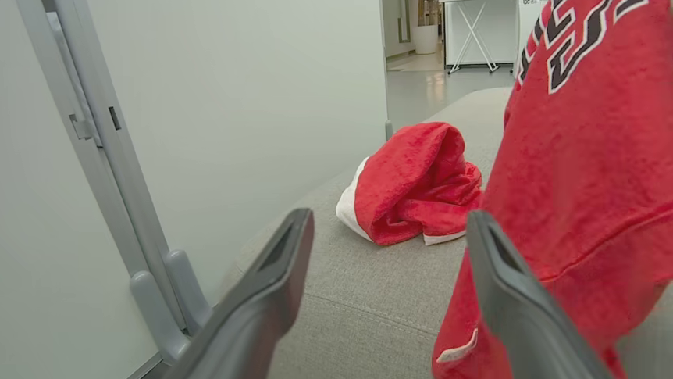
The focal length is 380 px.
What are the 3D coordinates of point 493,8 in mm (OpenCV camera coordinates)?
(1457, -1682, 3453)

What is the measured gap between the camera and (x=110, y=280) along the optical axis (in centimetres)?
62.2

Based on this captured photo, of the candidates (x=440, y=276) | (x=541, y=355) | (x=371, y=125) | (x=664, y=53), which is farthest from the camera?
(x=371, y=125)

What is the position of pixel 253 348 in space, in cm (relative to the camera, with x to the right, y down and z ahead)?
(-1.5, 3.0, 7.2)

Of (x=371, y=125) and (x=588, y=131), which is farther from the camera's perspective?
(x=371, y=125)

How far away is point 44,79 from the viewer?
528mm

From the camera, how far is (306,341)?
1.276 feet

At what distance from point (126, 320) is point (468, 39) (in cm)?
386.1

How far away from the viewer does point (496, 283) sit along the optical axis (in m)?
0.08

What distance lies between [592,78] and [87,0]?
63.9 cm

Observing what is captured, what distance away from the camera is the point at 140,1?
2.037ft

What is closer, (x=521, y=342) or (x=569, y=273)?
(x=521, y=342)

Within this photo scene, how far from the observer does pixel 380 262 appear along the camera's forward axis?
395 millimetres

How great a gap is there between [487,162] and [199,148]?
51.4 cm

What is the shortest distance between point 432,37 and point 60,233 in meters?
4.57

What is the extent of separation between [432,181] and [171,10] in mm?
536

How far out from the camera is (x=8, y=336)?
510mm

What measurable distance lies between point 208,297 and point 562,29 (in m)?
0.76

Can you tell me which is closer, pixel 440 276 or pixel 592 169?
pixel 592 169

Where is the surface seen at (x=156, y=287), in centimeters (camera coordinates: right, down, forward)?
(-30.3, 16.8, 67.6)

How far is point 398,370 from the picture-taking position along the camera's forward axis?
329 millimetres

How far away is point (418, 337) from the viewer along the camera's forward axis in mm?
327

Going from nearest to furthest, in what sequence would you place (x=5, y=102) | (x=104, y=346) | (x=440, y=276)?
(x=440, y=276) → (x=5, y=102) → (x=104, y=346)
